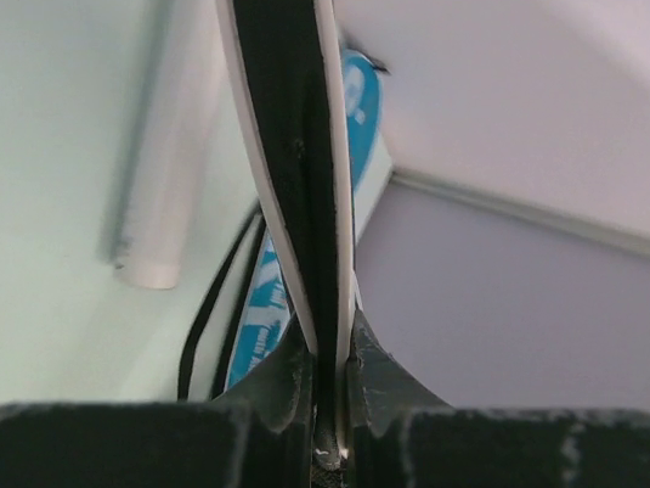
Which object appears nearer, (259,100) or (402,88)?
(259,100)

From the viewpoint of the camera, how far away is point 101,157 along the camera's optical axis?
45.5 cm

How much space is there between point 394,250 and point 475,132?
330 mm

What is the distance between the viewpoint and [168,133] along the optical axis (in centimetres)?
45.1

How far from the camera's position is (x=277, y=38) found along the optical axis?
93mm

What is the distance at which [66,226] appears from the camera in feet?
1.47

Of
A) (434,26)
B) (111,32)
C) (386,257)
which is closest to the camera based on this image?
(111,32)

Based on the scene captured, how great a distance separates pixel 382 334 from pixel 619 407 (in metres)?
0.45

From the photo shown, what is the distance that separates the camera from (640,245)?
2.862ft

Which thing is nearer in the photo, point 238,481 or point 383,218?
point 238,481

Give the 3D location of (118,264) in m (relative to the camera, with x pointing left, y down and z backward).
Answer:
(0.220, 0.022, -0.511)

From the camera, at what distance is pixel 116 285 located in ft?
1.70

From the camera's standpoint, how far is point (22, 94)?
0.38 meters

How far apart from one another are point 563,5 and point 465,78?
0.20 m

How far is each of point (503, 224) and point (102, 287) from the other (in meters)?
0.78

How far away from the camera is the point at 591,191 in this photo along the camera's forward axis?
2.662ft

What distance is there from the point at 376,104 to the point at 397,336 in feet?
1.51

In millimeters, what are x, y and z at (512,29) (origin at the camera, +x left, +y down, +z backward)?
(-229, -262, -578)

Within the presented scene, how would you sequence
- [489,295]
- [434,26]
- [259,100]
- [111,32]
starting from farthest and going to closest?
[489,295] → [434,26] → [111,32] → [259,100]

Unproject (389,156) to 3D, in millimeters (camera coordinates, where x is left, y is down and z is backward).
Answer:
(-141, -190, -1038)

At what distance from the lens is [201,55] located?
447 mm

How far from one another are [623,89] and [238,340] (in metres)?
0.62

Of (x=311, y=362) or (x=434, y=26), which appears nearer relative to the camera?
(x=311, y=362)
